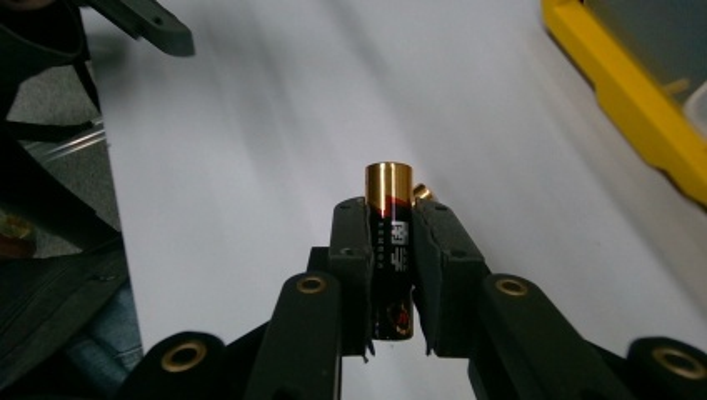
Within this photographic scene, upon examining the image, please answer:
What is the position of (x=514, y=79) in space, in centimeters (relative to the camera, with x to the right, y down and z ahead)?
(10.9, -8.2, 24.5)

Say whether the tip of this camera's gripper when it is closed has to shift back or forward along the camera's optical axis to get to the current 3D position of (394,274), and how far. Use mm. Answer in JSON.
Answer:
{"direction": "back", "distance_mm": 21}

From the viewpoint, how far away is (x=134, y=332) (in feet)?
0.989

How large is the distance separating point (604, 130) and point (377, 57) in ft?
0.515

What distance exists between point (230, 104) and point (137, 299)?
0.146m

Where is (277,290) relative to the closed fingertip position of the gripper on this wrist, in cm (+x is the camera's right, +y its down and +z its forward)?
(-5.3, 4.7, 9.9)

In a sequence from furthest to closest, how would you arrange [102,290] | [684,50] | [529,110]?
[102,290], [529,110], [684,50]

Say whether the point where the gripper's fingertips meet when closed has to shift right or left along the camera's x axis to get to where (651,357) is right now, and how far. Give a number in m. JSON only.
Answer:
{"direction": "right", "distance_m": 0.033}

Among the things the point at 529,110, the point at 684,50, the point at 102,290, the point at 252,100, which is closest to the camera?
the point at 684,50

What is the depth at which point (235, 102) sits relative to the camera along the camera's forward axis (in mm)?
268

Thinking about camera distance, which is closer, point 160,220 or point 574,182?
point 574,182

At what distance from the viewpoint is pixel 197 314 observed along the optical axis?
21.2 cm

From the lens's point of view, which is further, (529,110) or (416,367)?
(529,110)

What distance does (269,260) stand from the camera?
0.219 meters

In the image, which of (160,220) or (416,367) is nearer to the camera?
(416,367)

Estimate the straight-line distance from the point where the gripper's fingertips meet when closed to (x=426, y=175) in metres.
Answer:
0.122

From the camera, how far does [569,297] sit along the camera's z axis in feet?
0.620

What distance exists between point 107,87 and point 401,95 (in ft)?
0.768

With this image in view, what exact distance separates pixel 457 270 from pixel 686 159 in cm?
19.2

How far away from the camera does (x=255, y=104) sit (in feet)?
0.871

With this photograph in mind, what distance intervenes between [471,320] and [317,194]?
0.169 meters

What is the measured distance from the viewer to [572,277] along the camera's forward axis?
192mm

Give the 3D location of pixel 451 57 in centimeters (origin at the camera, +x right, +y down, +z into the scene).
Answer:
(7.0, -10.2, 25.9)

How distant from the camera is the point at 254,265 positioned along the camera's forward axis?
0.718 feet

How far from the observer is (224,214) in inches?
9.24

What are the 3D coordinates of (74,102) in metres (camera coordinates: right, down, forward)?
(-0.848, -0.296, 1.093)

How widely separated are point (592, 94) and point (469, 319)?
228 mm
